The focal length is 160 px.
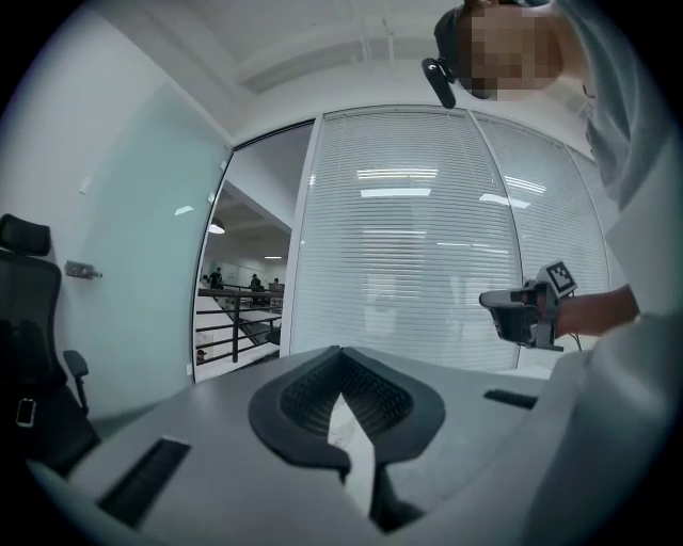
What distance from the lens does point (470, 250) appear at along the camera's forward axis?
2.028 feet

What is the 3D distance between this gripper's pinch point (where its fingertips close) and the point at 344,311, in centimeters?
59.7

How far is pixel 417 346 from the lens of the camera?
0.606m

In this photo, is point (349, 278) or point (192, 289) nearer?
point (349, 278)

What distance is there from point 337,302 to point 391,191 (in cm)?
60.7

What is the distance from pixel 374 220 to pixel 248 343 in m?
2.716

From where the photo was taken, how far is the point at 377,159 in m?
0.797

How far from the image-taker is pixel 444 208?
2.212 feet

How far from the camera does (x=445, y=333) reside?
58.9cm

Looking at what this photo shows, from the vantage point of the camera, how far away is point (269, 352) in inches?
90.45

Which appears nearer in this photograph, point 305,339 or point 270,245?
point 305,339

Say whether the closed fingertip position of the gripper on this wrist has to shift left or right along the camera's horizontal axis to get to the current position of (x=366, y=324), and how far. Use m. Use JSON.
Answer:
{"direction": "right", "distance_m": 0.100}

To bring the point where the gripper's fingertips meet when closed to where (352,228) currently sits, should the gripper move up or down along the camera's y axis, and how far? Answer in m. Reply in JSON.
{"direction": "up", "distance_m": 0.259}

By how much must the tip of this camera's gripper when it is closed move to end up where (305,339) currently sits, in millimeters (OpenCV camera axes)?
(-171, 260, 589)

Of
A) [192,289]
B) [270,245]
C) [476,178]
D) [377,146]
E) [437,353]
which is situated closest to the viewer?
[437,353]

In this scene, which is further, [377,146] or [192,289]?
[192,289]

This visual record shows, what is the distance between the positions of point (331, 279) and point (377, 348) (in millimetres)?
361

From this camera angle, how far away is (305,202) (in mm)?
814

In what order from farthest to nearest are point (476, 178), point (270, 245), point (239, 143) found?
point (270, 245), point (239, 143), point (476, 178)

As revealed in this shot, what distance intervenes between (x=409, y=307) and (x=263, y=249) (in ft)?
14.109

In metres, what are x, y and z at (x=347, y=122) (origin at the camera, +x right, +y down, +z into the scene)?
(0.043, -1.077, 0.910)

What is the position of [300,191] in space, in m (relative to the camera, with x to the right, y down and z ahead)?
(-0.228, -0.450, 0.832)

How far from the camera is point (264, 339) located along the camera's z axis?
247.4 cm

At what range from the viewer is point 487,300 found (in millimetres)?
235

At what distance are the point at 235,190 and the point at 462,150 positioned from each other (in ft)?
7.052

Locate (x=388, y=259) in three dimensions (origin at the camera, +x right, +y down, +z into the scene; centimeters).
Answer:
(21.1, -5.3, 69.5)

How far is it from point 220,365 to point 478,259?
2.550 metres
